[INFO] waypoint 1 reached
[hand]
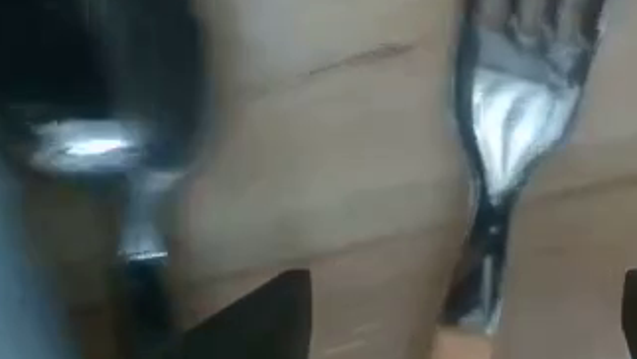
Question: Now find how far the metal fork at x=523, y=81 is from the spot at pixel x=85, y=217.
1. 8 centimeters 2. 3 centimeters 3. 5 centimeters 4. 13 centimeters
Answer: 1

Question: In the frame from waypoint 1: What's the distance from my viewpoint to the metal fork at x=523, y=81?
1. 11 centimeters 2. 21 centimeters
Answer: 1

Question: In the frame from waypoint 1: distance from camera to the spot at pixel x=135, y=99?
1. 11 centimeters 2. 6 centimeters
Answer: 1

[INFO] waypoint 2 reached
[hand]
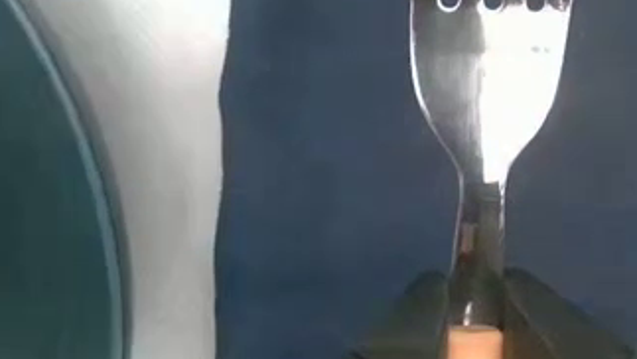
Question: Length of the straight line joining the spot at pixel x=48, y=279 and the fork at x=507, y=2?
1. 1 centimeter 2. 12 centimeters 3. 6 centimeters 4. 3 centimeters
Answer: 2

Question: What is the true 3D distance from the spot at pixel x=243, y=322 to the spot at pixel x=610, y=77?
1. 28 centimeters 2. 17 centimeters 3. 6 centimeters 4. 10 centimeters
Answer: 4

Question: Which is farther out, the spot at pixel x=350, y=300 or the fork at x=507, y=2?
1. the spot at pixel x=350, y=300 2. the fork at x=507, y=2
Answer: 1

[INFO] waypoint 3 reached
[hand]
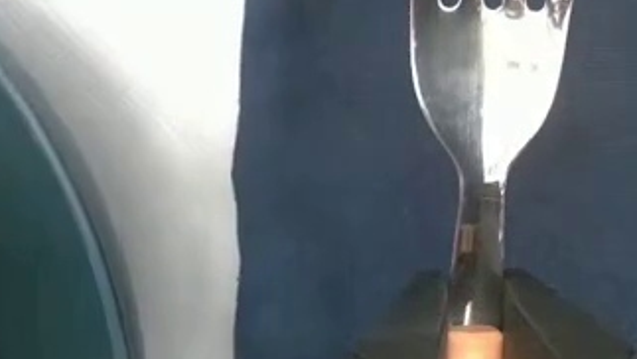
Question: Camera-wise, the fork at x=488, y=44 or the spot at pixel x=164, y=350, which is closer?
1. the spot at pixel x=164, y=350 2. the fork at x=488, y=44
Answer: 2

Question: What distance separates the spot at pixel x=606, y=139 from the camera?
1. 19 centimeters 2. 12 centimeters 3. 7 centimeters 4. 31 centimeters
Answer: 2

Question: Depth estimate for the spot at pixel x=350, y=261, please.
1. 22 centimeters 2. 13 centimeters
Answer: 2

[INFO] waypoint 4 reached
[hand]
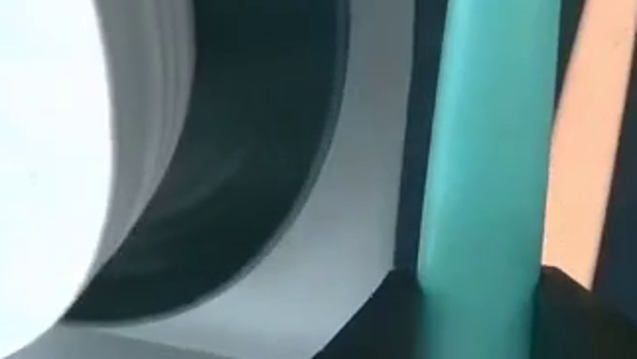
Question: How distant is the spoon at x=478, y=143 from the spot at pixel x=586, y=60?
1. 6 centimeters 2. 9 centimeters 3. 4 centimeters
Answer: 1

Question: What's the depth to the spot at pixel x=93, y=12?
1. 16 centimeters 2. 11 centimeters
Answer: 2

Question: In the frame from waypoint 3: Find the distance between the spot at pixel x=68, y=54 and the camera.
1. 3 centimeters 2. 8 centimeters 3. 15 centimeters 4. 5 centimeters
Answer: 3

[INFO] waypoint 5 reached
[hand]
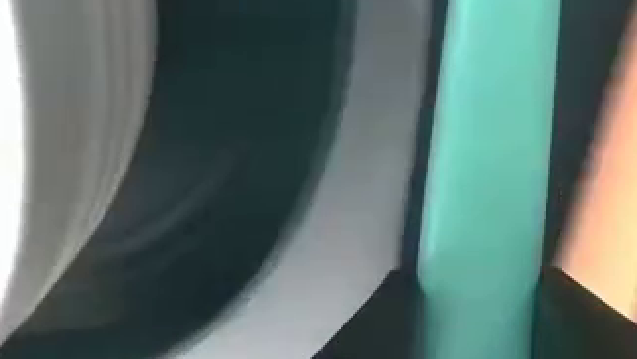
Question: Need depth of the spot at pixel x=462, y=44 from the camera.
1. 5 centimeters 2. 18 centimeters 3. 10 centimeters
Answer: 3

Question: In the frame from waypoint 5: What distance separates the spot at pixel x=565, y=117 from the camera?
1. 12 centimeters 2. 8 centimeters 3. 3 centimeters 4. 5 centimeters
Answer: 1

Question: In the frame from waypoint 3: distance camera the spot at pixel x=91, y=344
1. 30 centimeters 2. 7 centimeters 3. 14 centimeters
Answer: 3

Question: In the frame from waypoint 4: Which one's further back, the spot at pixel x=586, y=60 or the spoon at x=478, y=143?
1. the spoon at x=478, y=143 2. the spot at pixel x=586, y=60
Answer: 2

